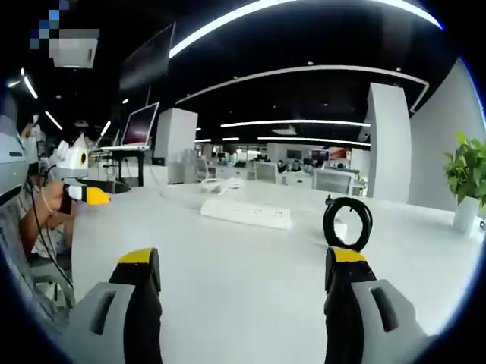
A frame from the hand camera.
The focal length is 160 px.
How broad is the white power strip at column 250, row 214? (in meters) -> It measures about 0.048 m.
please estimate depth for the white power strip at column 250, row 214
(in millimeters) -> That's 348 mm.
